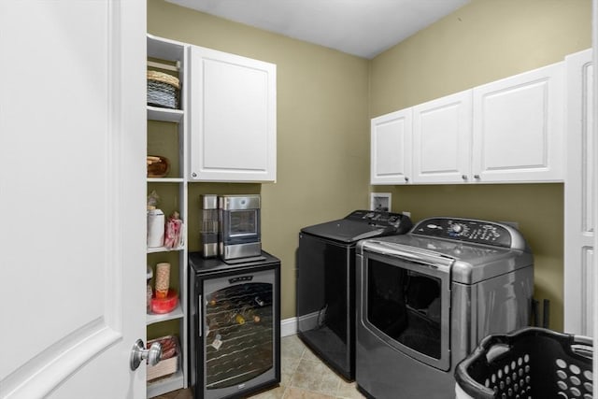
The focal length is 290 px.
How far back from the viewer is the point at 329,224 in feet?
8.32

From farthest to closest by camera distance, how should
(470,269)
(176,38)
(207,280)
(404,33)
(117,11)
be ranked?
(404,33) → (176,38) → (207,280) → (470,269) → (117,11)

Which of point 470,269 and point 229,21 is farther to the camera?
point 229,21

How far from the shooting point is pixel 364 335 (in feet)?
6.11

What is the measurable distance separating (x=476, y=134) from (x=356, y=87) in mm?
1569

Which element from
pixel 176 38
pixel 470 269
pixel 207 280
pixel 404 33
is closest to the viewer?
pixel 470 269

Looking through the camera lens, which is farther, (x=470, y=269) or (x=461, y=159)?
(x=461, y=159)

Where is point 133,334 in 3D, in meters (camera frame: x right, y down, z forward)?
(-0.41, 0.34, 0.71)

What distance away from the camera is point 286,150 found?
8.68 ft

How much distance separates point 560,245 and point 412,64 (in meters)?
1.85

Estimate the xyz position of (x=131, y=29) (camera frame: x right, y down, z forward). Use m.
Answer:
(-0.40, -0.41, 0.68)

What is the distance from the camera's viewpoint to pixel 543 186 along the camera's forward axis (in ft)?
5.75

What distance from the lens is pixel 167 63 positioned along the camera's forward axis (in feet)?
7.01

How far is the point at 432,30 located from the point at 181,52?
2.04 metres

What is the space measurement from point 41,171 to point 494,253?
1850mm

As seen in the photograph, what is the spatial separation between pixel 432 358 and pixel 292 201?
1.63 meters

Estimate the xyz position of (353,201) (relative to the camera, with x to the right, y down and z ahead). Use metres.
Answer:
(0.57, 0.02, 3.00)

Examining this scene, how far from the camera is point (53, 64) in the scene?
18.6 inches

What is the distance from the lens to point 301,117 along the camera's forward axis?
2715mm

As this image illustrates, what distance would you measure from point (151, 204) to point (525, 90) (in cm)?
237

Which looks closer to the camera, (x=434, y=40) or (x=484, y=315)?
(x=484, y=315)

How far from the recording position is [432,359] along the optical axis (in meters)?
1.46

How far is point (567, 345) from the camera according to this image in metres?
1.15
